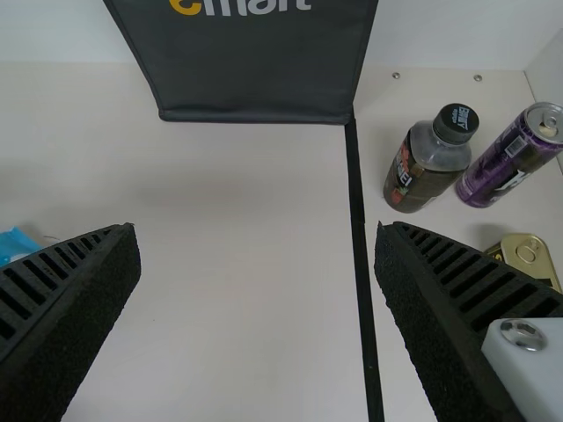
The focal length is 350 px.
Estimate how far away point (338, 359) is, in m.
0.401
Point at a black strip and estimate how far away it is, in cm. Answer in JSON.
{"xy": [361, 265], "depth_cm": 45.0}
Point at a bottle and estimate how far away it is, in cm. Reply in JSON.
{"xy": [426, 163], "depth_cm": 37.5}
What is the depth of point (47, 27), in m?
0.538
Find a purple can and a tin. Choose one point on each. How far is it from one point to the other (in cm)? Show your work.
Purple can: at (509, 158), depth ≈ 39.4 cm
Tin: at (528, 255), depth ≈ 41.1 cm
Difference in the image plane ≈ 11.9 cm
Depth difference = 41.1 - 39.4 = 1.7 cm
Distance = √(difference in the image plane² + depth difference²) = √(11.9² + 1.7²) = 12.0 cm
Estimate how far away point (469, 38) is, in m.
0.553
